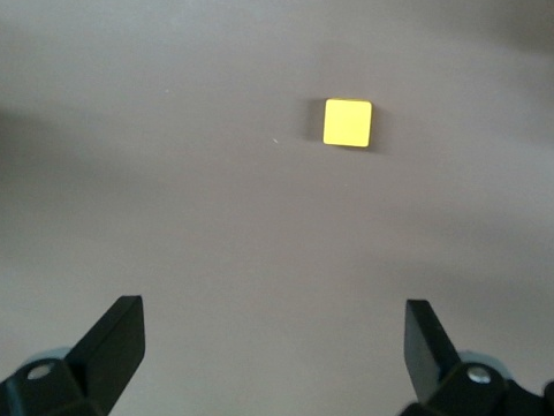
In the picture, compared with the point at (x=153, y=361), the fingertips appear higher.
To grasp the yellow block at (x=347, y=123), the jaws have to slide right.
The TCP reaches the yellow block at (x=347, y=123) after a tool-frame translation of 2.2 inches to the right, 1.9 inches up and 12.9 inches forward.
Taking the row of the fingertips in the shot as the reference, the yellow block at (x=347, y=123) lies above it.
